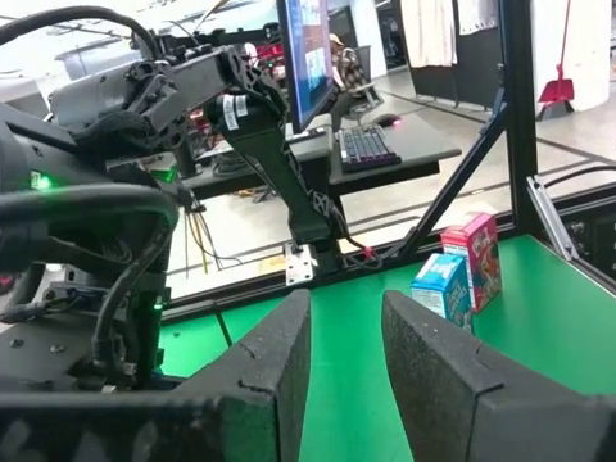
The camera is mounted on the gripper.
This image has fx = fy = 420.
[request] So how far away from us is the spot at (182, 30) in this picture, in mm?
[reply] approximately 1165 mm
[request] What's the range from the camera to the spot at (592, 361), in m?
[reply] approximately 0.457 m
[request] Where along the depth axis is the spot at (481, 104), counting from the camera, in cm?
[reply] approximately 461.3 cm
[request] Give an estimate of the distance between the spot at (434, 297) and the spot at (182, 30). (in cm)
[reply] approximately 107.0 cm
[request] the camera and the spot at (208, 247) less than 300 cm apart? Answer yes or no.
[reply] yes
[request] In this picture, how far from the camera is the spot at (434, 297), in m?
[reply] approximately 0.458 m
